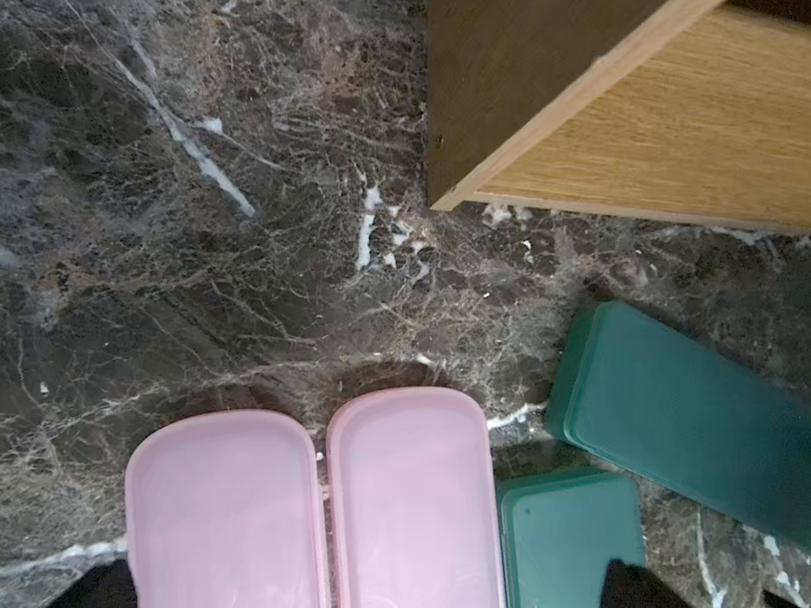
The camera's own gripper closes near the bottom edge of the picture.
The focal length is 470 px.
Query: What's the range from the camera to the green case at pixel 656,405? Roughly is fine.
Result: approx. 23 centimeters
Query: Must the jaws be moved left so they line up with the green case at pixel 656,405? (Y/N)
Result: N
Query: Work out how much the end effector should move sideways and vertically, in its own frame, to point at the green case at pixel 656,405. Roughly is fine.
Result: right by 14 centimeters, then down by 5 centimeters
